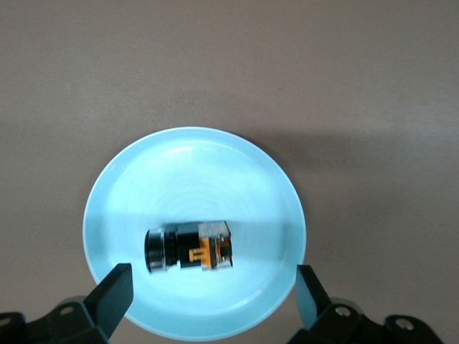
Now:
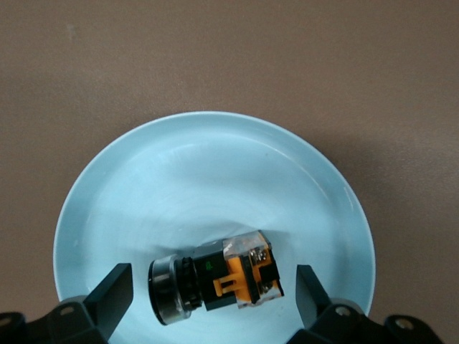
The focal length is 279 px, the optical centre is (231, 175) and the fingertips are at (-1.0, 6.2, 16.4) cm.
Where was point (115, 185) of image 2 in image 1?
[118, 190]
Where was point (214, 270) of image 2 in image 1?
[190, 243]
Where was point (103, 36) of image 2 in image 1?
[92, 87]
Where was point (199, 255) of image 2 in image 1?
[180, 232]
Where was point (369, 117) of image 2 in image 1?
[285, 112]
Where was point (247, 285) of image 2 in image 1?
[210, 257]
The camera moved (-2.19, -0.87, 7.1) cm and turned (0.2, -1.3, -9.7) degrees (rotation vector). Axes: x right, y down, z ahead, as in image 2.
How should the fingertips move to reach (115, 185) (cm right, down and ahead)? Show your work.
Match in image 1: (118, 190)
Lens distortion: small
Corrected for the turn = (118, 190) rotated by (-0.2, 1.3, 9.7) degrees = (124, 172)
Disparity in y = 172 - 185 = -13 px
Pixels from centre = 172 - 175 = -3 px
Depth = (focal length × move down - pixels from centre × move ahead) / disparity = (279 × (-0.87) - (-3) × 7.1) / (-13) = (-242.73 - (-21.3)) / (-13) = -221.43 / (-13) = 17.0 cm
Right of the camera = (x - centre x) × depth / focal length = (115 - 231) × 17.0 / 279 = -7.1 cm
Down from the camera = (y - centre y) × depth / focal length = (185 - 175) × 17.0 / 279 = 0.6 cm
From the fingertips = (right, down, depth) - fingertips = (-7.1, 0.6, 17.0) - (-1.0, 6.2, 16.4) = (-6.1, -5.6, 0.6) cm
Between the fingers? no
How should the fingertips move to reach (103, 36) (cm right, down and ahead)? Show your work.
Match in image 1: (92, 87)
Lens distortion: small
Corrected for the turn = (92, 87) rotated by (-0.2, 1.3, 9.7) degrees = (116, 68)
Disparity in y = 68 - 36 = 32 px
Pixels from centre = 68 - 175 = -107 px
Depth = (focal length × move down - pixels from centre × move ahead) / disparity = (279 × (-0.87) - (-107) × 7.1) / 32 = (-242.73 - (-759.7)) / 32 = 516.97 / 32 = 16.2 cm
Right of the camera = (x - centre x) × depth / focal length = (103 - 231) × 16.2 / 279 = -7.4 cm
Down from the camera = (y - centre y) × depth / focal length = (36 - 175) × 16.2 / 279 = -8.1 cm
From the fingertips = (right, down, depth) - fingertips = (-7.4, -8.1, 16.2) - (-1.0, 6.2, 16.4) = (-6.4, -14.3, -0.2) cm
Between the fingers? no
